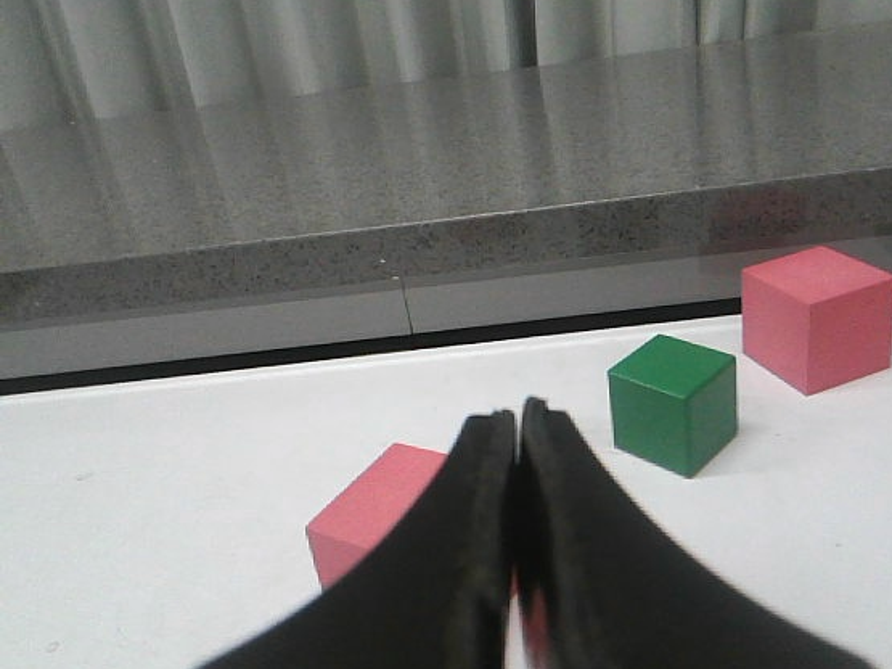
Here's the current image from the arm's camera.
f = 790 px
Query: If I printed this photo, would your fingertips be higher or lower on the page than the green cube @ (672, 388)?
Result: lower
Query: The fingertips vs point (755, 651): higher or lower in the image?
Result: higher
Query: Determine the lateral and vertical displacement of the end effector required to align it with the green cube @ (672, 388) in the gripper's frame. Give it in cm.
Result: right: 8.1 centimeters, down: 11.3 centimeters
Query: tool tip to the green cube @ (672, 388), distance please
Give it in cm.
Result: 28.6 centimeters
